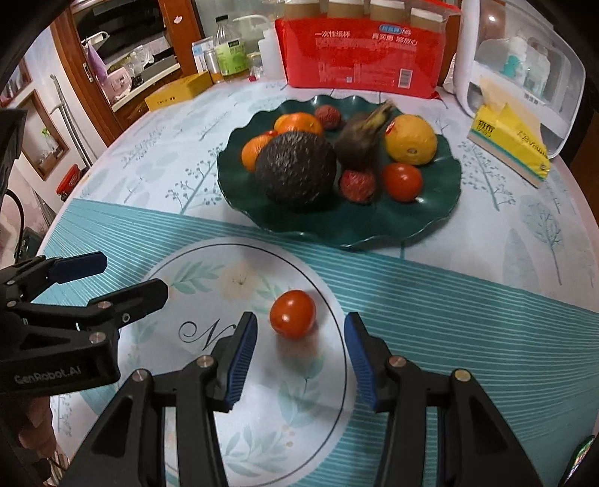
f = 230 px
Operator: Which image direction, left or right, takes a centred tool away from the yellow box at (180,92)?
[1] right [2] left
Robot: [1]
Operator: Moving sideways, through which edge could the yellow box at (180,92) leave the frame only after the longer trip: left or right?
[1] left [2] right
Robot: [2]
